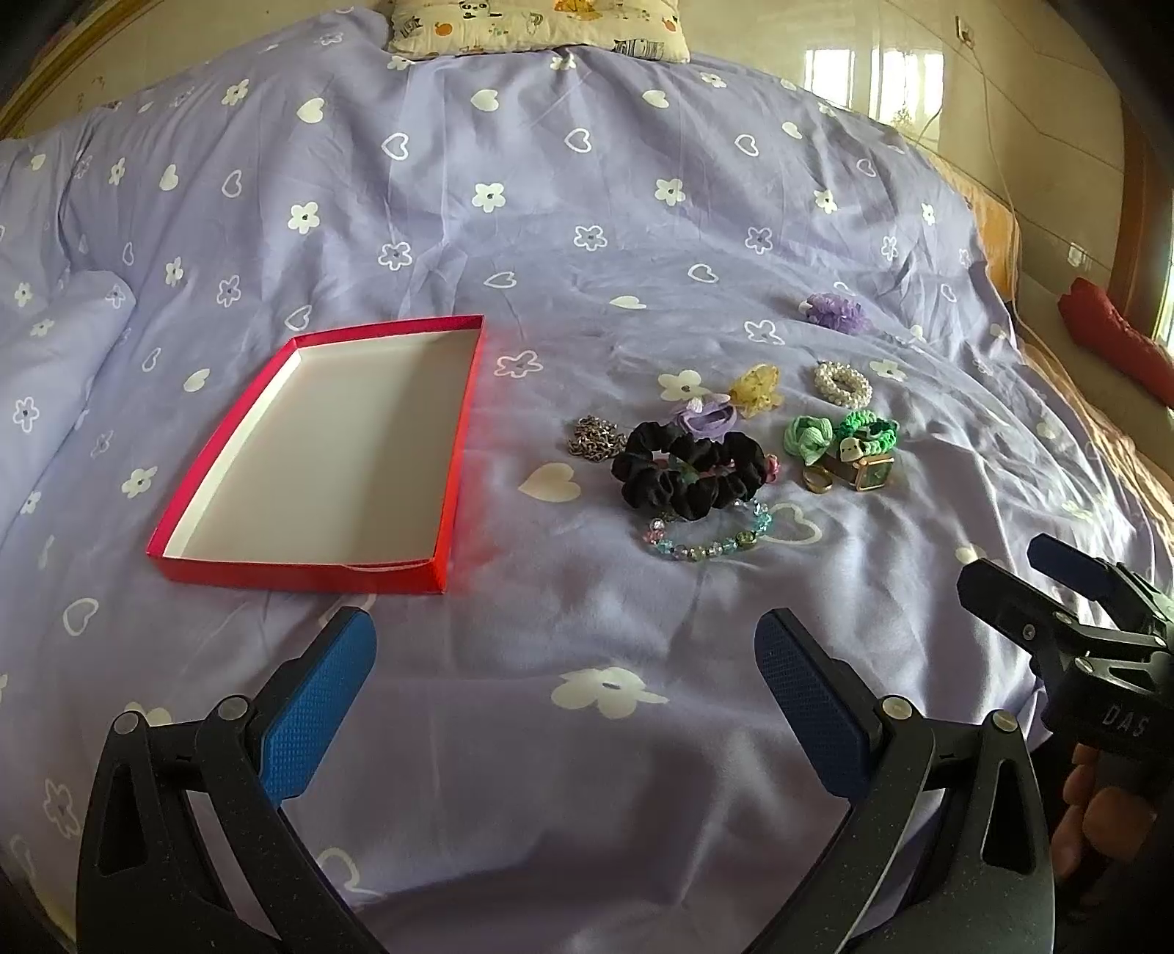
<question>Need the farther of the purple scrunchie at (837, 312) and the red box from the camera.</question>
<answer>The purple scrunchie</answer>
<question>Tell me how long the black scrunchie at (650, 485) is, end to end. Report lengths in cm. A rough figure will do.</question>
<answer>Roughly 9 cm</answer>
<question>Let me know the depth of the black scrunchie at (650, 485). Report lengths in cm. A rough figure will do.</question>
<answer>Roughly 24 cm</answer>
